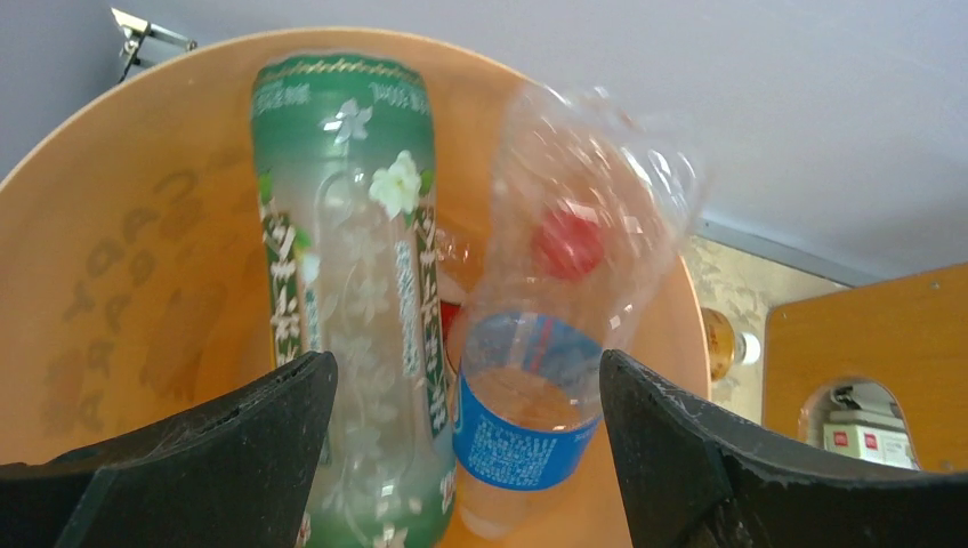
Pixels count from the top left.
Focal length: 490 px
<question>After mirroring the image left-to-right, which would appear higher, the blue label at (525, 454) or the green flowered bottle at (343, 263)?</question>
<answer>the green flowered bottle</answer>
<question>Suppose a toss meant for the blue label at (525, 454) hit the green flowered bottle at (343, 263) instead. Did it go wide to the right or left of the target, as seen by the camera?</question>
<answer>left</answer>
<question>Would a gripper entering from the right border of the photo reach the bin at (109, 246) sooner than one entering from the left border?</question>
<answer>no</answer>
<question>Reading the photo as a north-up map, which of the green flowered bottle at (343, 263) or the blue label at (525, 454) would you reach first when walking in from its northern edge?</question>
<answer>the green flowered bottle</answer>
<question>One person says the blue label at (525, 454) is left of the green flowered bottle at (343, 263) in the camera view; another says right. Which word did the mistaken person use: right or left?</question>
<answer>left</answer>
